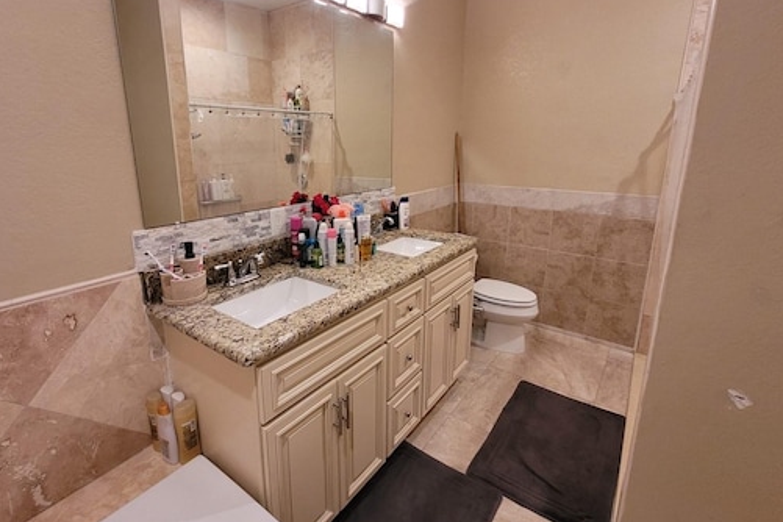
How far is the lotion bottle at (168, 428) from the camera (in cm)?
121.0
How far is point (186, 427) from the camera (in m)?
1.215
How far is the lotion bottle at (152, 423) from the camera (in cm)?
123.9
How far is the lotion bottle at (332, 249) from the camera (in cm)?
157.8
